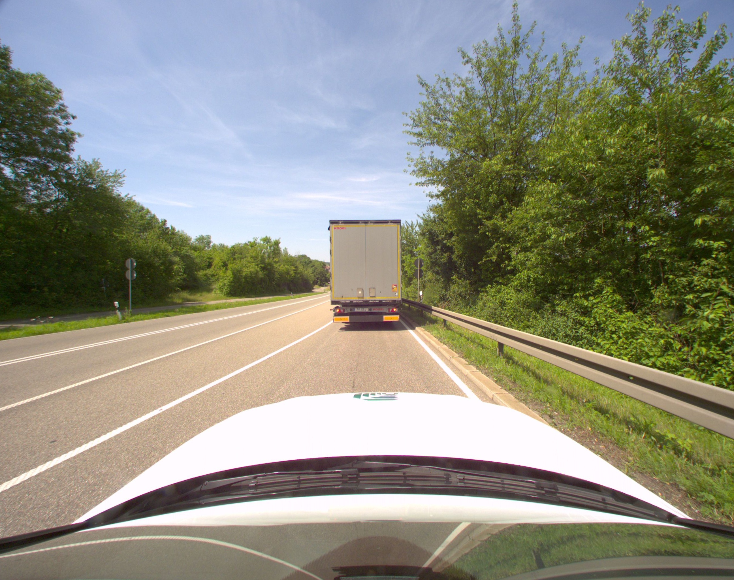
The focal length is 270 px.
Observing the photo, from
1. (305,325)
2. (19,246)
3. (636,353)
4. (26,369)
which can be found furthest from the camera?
(19,246)

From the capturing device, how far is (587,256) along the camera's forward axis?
22.0ft

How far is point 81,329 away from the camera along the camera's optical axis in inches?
452

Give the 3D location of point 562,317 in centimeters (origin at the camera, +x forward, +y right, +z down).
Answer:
(717, 497, 74)

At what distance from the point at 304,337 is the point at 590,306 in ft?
24.6

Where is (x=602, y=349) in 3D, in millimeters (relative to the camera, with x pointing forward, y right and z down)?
(5640, 4738, 1227)

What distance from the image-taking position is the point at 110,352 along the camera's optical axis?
271 inches

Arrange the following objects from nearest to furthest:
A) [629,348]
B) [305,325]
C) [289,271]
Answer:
[629,348]
[305,325]
[289,271]

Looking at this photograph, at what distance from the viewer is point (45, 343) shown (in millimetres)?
8177

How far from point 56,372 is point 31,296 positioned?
61.9 feet

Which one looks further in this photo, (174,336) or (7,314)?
(7,314)

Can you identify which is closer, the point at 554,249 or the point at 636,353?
the point at 636,353

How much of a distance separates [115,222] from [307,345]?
2379 centimetres

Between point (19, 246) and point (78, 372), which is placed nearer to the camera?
point (78, 372)

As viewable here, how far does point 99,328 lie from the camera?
38.5 feet

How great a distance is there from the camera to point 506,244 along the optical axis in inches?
397

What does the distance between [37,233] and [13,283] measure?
350 cm

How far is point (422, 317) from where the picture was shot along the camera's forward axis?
13.1 meters

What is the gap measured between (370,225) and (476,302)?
6809 millimetres

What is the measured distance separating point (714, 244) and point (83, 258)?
109ft

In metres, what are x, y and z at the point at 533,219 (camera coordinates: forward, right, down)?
(8.32, 4.89, -2.05)

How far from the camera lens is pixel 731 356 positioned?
144 inches

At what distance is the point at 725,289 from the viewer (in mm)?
4200
